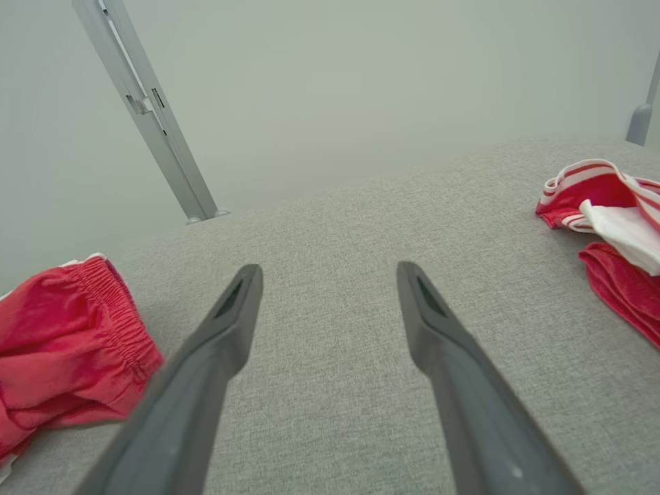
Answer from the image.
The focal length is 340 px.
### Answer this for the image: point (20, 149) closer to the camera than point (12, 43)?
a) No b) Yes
a

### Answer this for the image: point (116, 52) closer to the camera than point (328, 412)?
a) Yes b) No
b

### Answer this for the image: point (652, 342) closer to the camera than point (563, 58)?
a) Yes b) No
a

